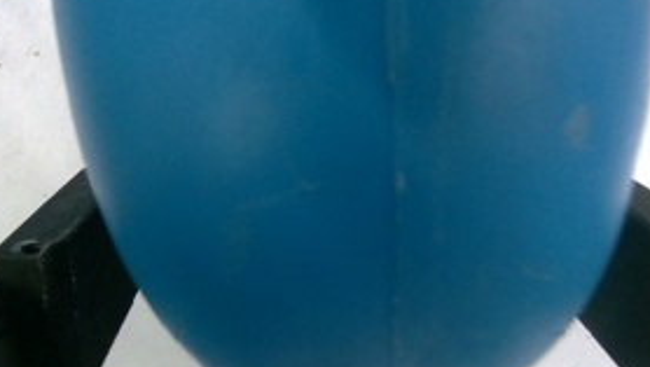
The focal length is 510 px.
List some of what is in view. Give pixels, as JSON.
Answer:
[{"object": "bottle", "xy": [358, 106]}]

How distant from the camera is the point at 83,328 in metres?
0.071

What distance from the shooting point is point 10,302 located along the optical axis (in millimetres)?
66

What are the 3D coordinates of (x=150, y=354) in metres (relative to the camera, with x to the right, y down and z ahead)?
(-0.062, 0.061, 0.180)

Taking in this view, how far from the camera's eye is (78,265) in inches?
2.76

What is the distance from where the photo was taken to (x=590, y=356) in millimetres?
185

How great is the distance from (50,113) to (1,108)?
2.2cm

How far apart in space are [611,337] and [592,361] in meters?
0.117

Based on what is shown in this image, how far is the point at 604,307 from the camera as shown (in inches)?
3.36

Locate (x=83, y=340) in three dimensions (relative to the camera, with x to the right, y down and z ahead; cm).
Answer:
(-3.4, 2.2, 7.1)

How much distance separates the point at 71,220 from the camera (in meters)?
0.072

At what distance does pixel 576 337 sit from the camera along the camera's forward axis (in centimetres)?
18.7

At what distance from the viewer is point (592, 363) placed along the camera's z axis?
0.184 metres
